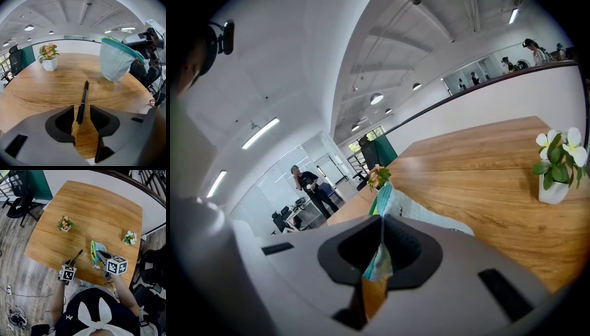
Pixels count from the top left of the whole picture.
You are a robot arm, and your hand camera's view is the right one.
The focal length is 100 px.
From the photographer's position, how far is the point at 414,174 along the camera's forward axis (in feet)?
1.547

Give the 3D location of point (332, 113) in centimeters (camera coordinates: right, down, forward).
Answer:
(-123.5, -131.0, 215.8)

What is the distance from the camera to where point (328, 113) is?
2287mm

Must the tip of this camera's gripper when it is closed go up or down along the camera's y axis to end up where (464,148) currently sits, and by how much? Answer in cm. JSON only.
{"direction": "up", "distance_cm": 14.1}

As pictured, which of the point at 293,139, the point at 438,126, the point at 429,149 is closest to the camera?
the point at 429,149

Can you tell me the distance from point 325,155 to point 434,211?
4474mm

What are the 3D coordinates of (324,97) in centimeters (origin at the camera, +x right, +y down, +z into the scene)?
(-134.7, -161.8, 186.3)

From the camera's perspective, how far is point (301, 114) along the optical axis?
2629mm

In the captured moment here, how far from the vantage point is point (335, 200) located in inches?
131.88

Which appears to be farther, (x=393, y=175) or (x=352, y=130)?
(x=352, y=130)

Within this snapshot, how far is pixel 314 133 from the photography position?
9.678 feet

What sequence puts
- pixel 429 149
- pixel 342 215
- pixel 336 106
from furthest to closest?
1. pixel 336 106
2. pixel 429 149
3. pixel 342 215

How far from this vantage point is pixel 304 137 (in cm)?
277.2

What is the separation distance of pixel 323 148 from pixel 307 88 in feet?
7.681

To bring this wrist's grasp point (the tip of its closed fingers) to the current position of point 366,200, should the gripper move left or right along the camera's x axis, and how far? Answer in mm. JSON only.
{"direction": "left", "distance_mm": 72}

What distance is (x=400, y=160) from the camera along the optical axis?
2.478 ft

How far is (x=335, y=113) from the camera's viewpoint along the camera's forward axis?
7.249 ft

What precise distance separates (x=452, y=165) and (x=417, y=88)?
574.6 centimetres

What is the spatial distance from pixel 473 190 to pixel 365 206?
0.438 m

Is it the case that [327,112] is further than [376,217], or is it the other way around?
[327,112]

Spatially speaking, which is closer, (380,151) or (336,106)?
(380,151)

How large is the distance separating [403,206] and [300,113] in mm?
4224

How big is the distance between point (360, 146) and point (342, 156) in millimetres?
1959

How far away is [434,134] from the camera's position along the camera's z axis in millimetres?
761

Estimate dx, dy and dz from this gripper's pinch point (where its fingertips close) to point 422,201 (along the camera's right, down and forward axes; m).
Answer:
(0.139, 0.063, 0.196)

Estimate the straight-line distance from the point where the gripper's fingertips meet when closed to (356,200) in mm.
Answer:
521

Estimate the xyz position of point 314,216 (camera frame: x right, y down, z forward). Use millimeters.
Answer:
(-2153, 1581, 2595)
